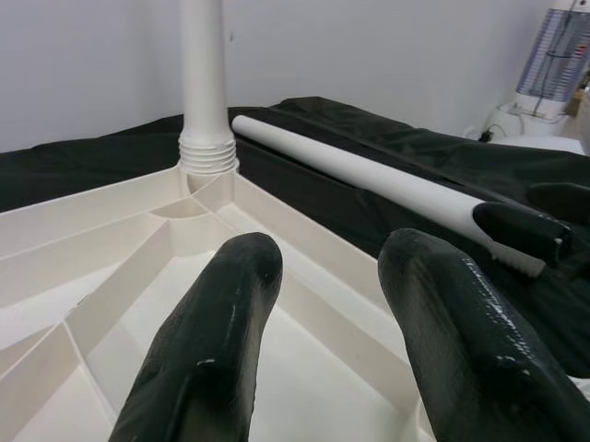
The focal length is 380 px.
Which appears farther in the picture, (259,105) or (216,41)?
(259,105)

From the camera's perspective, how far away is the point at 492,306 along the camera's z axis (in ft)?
0.205

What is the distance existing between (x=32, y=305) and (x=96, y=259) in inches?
1.88

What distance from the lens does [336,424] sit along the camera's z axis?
198mm

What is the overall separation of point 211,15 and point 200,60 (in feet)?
0.110

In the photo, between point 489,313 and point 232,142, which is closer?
point 489,313

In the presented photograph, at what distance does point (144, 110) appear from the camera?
0.537 meters

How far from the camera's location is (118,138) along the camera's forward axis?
1.639 ft

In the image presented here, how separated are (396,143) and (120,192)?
0.396 m

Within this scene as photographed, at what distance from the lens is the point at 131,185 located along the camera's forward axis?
0.318 meters

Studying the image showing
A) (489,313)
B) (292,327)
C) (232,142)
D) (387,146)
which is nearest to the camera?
(489,313)

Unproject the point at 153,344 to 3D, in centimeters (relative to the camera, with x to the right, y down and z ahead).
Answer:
(-2.5, 2.2, 6.5)

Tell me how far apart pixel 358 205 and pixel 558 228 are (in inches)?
7.28

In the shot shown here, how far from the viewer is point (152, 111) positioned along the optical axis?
54.6 cm

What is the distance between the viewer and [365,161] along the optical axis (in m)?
0.391

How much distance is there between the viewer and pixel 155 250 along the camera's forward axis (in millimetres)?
273

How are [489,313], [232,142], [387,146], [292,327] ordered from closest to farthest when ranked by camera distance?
[489,313] < [292,327] < [232,142] < [387,146]

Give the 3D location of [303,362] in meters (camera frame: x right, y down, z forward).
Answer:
(0.003, 0.088, 0.228)

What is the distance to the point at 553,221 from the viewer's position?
0.766ft

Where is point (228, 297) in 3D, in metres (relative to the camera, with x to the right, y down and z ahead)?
(-0.013, 0.014, 0.067)

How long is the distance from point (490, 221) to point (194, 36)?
25.8 cm

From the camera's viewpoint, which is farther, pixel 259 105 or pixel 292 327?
pixel 259 105

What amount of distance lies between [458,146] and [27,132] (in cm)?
56.4
